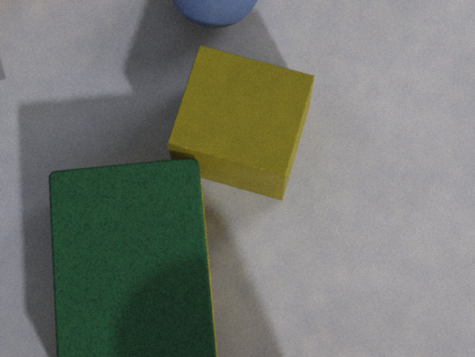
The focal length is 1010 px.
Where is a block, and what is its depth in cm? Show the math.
Location: (241, 120)
Edges: (221, 183), (256, 60)
Size in the image = √((256 − 221)² + (183 − 60)²) = 128 px
Actual size ≈ 5.8 cm
Distance = focal length × actual size ÷ size in the image = 1010 × 5.8 ÷ 128 = 45.8 cm
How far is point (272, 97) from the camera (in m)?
0.423
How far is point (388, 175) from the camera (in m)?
0.454
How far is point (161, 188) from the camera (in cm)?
41.6
